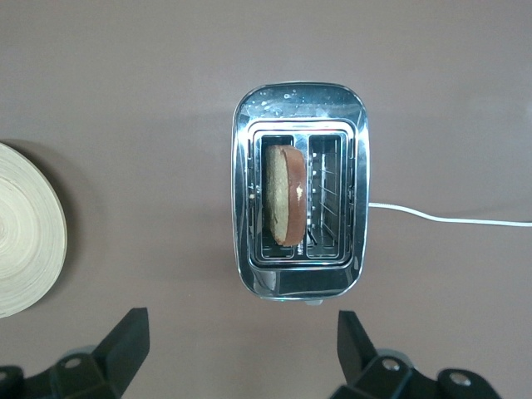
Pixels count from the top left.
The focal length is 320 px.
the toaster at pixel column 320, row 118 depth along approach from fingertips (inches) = 7.8
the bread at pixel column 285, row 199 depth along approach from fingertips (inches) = 6.3
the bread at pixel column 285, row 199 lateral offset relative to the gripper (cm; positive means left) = -2.9
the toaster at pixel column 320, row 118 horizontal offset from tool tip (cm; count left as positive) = -6.9
